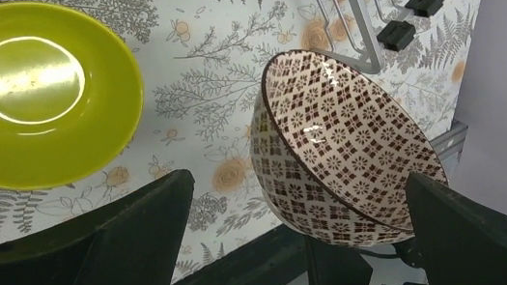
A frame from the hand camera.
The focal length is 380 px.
To centre the lime green bowl @ (71,87) in a zoomed-in view, which direction should the image itself be dragged, right or left?
right
Which side of the dark patterned bowl @ (335,147) do I nudge, right or left, so it ends up farther from the middle of the image?
left
